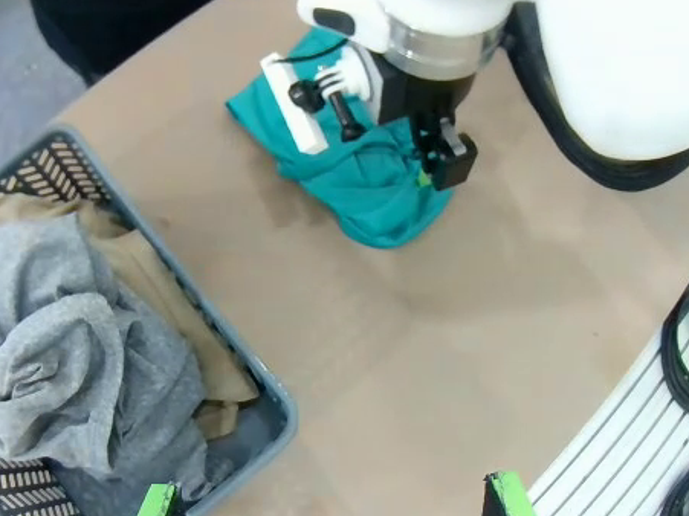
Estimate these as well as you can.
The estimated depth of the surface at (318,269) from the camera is 497 mm.
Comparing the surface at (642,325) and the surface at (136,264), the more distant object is the surface at (642,325).
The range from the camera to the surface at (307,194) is 518 mm.
